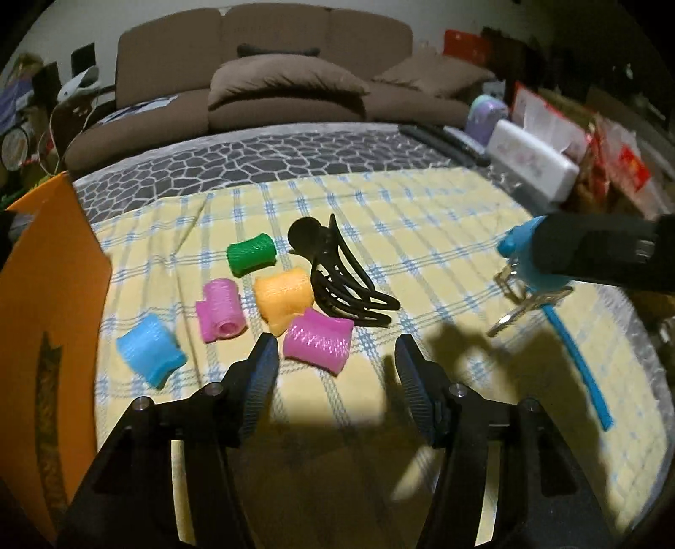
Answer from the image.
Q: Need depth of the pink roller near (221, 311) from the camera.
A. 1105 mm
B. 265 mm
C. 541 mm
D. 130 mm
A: D.
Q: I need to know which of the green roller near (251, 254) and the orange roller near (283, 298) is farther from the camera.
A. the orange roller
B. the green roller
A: B.
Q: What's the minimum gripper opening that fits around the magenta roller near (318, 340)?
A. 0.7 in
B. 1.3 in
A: B.
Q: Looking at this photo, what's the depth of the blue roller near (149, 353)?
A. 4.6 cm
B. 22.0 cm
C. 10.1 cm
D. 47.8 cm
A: C.
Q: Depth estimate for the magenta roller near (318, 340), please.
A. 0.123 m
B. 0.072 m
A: A.
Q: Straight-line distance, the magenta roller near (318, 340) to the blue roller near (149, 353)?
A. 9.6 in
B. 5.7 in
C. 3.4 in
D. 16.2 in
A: C.
